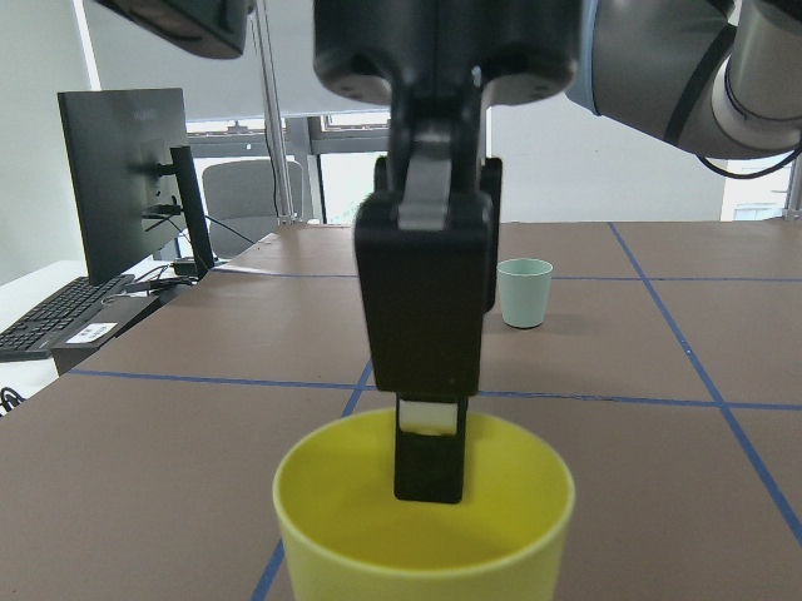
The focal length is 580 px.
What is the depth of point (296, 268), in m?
1.112
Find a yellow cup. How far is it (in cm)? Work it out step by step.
Location: (360, 544)
Edges: (275, 505), (573, 505)
Span in the image = 573 - 275 = 298 px
Real span ≈ 7.8 cm
Depth = focal length · real span / span in the image = 580 · 7.8 / 298 = 15.2 cm
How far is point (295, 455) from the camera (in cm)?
16.9
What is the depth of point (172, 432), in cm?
61.8
